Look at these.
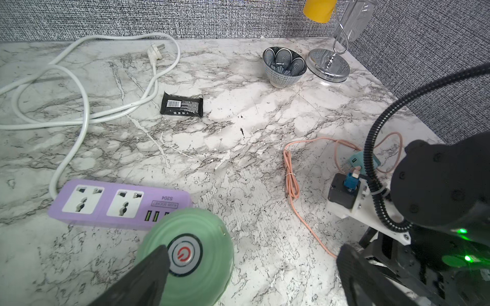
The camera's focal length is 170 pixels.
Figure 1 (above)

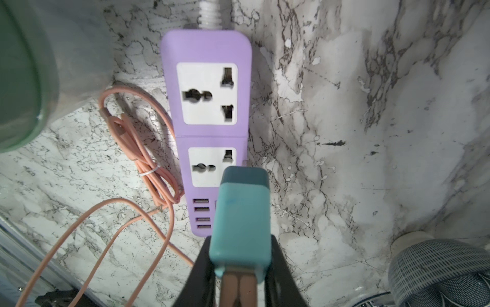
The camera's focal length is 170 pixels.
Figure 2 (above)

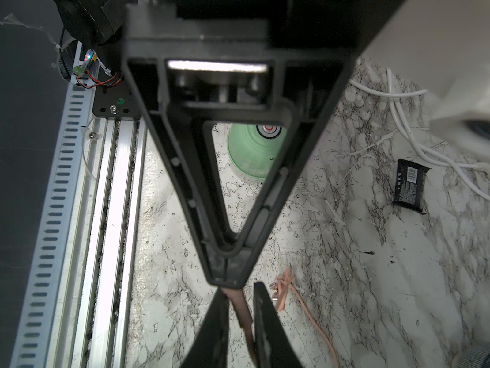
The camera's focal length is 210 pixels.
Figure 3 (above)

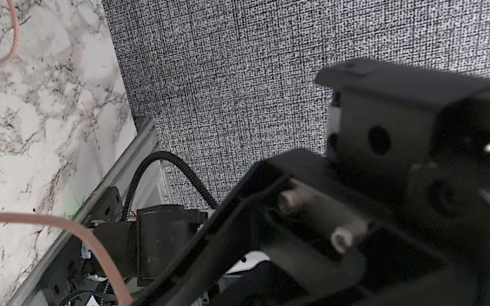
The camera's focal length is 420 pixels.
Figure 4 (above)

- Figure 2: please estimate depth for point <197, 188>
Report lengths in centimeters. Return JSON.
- {"value_cm": 13.8}
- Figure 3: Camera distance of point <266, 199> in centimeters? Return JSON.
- {"value_cm": 7.9}
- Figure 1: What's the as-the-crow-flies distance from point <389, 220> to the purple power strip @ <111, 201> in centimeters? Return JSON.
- {"value_cm": 31.8}
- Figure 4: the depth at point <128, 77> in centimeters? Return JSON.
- {"value_cm": 69.8}
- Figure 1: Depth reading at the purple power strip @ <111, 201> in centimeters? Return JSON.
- {"value_cm": 21.5}
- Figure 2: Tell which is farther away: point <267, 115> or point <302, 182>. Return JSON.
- {"value": "point <302, 182>"}
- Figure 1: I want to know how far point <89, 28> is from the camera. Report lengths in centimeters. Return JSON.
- {"value_cm": 41.9}
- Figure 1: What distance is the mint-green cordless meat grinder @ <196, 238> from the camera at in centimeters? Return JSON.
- {"value_cm": 14.0}
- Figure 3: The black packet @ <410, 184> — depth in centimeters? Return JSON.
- {"value_cm": 35.2}
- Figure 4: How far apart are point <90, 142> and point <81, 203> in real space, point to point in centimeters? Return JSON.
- {"value_cm": 8.0}
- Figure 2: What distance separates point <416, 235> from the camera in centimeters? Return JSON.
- {"value_cm": 22.5}
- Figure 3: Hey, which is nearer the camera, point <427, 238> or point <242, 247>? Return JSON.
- {"value": "point <242, 247>"}
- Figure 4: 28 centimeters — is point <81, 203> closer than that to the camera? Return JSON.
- {"value": false}
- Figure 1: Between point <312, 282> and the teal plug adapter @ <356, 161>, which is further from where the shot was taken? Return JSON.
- {"value": "teal plug adapter @ <356, 161>"}
